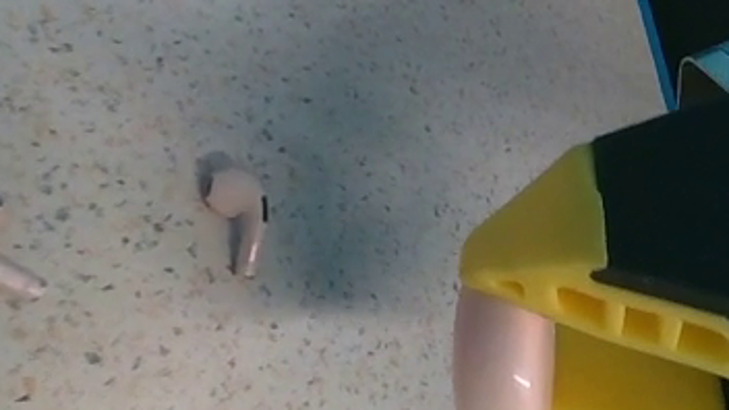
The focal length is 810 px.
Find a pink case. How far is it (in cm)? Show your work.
Position in the image: (504, 369)
Edge pixels: (454, 371), (553, 371)
Apparent size = 553 − 454 = 99 px
Physical size ≈ 2.2 cm
Distance = focal length × physical size ÷ apparent size = 810 × 2.2 ÷ 99 = 18.0 cm
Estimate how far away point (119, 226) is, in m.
0.207
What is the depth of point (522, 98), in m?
0.430
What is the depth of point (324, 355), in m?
0.254
